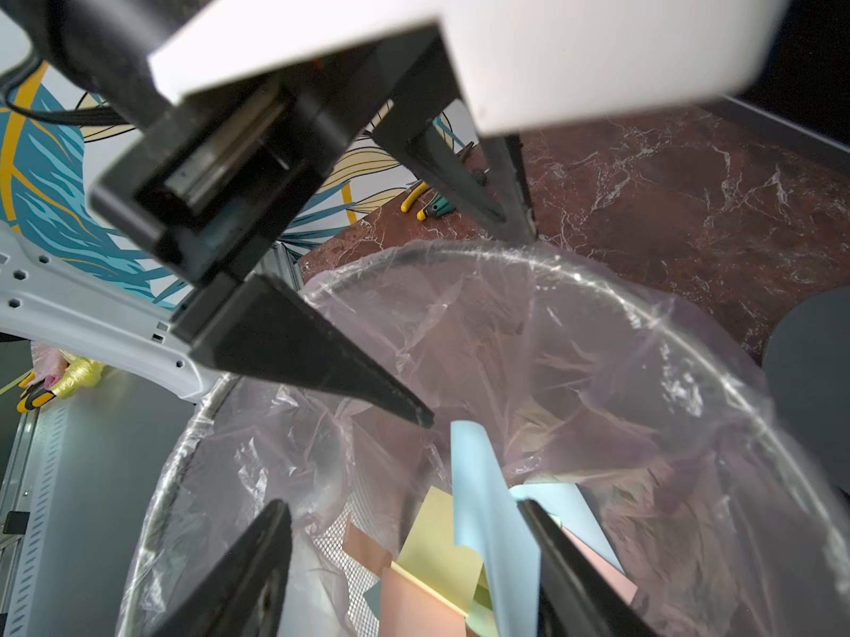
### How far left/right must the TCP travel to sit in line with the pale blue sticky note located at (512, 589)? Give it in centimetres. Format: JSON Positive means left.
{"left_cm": -2.7}

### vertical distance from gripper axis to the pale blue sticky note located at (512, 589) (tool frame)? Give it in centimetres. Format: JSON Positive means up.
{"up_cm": -0.7}

